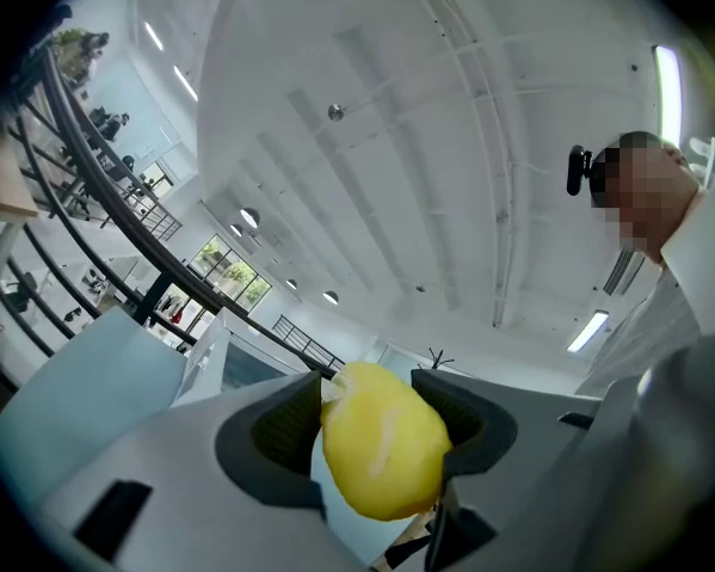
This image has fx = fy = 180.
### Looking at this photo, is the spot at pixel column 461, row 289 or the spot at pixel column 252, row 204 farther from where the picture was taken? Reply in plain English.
The spot at pixel column 252, row 204, it's more distant.

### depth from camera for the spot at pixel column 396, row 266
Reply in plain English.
The depth is 4.42 metres.

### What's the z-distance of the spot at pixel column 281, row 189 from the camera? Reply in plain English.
3.97 metres from the camera.

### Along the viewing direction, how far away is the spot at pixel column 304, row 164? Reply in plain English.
The depth is 3.24 metres.

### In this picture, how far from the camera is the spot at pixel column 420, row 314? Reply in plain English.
It's about 4.90 metres away.

